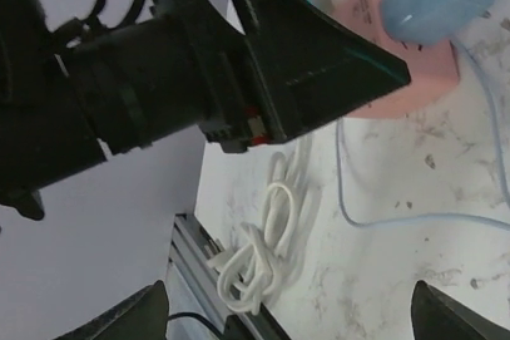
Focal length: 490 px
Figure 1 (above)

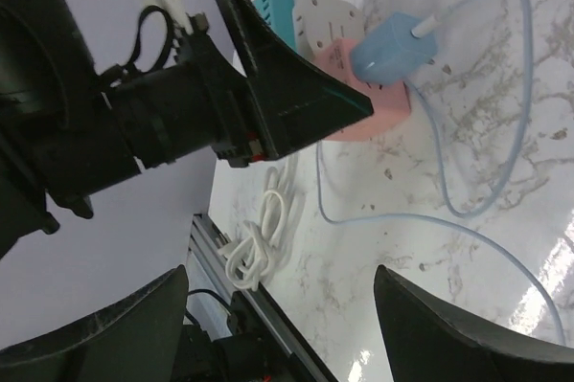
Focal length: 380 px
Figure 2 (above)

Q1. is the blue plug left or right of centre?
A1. Right.

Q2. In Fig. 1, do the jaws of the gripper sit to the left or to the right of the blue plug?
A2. Left.

